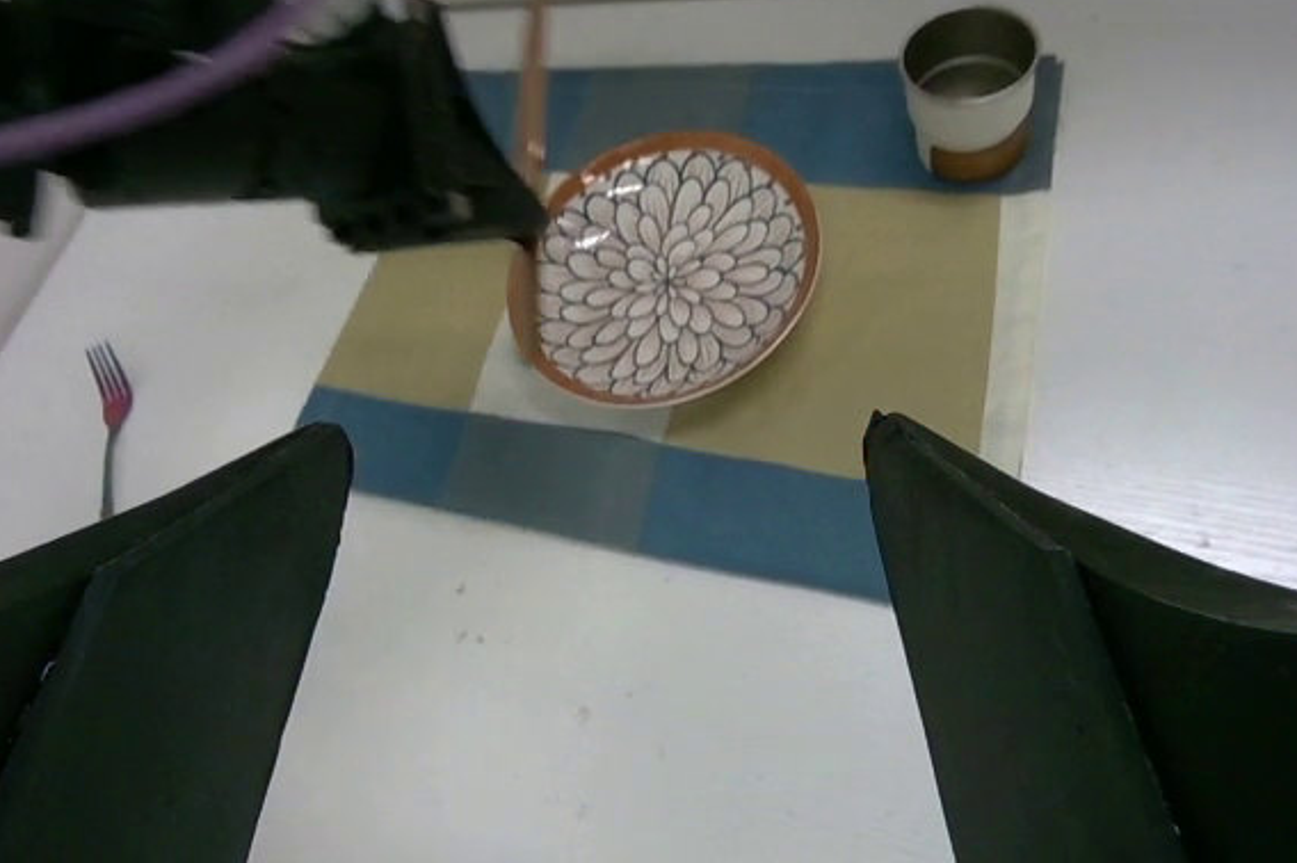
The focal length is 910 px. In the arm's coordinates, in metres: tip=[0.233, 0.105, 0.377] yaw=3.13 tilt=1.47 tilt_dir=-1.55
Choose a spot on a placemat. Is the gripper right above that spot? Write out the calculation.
Placemat: at (736, 480)
Where the gripper would land: (859, 755)
Gap right in the image ≈ -0.049 m
Gap up in the image ≈ 0.144 m
Image right, in the arm's axes = (cos(yaw), sin(yaw)) = (cos(3.13), sin(3.13)) = (-1.000, 0.012)
Image up, in the arm's axes = (-sin(yaw), cos(yaw)) = (-0.012, -1.000)
Move = gap right × image right + gap up × image up = -0.049 × (-1.000, 0.012) + 0.144 × (-0.012, -1.000) = (0.047, -0.145) m
Target = tip + move = (0.233, 0.105) + (0.047, -0.145) = (0.280, -0.040) m
Distance to move = √(0.047² + (-0.145)²) = 0.152 m
Lined up (within 0.02 m)? 0.152 ≥ 0.02, so no
